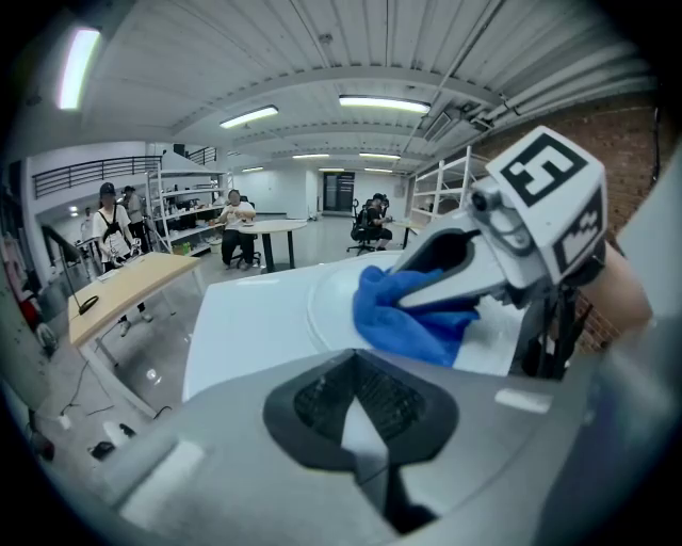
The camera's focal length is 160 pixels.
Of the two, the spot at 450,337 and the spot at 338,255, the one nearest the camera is the spot at 450,337.
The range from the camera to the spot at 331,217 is 5.43 meters.
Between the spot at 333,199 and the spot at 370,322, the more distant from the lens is the spot at 333,199.
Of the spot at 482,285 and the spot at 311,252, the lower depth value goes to the spot at 482,285.
